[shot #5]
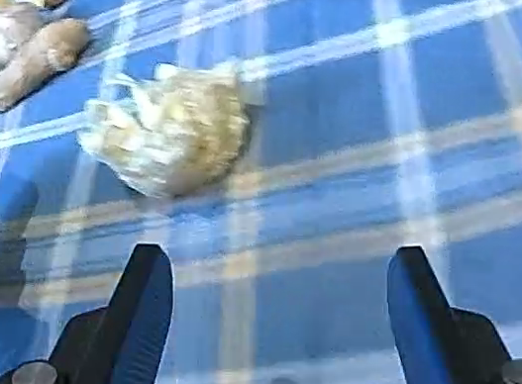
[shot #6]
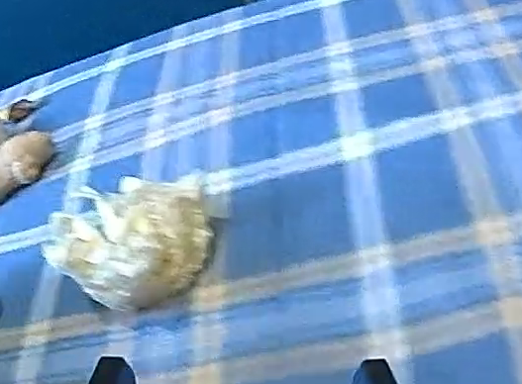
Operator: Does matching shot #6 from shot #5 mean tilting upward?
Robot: yes
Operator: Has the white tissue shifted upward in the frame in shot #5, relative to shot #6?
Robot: yes
